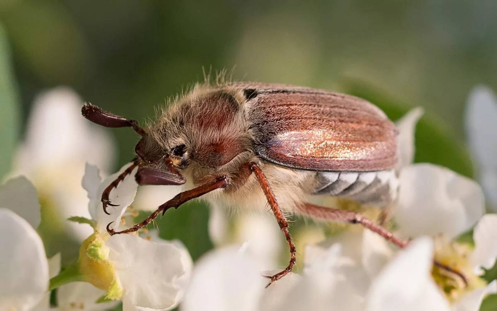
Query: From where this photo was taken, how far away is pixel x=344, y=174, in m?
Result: 0.087 m
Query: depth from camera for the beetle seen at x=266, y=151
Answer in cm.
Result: 8.4 cm
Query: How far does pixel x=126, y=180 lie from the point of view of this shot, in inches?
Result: 2.9 in
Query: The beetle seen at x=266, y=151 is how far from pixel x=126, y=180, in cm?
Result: 1.6 cm
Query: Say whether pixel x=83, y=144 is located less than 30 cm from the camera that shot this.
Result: Yes
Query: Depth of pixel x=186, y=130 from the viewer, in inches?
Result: 3.2 in
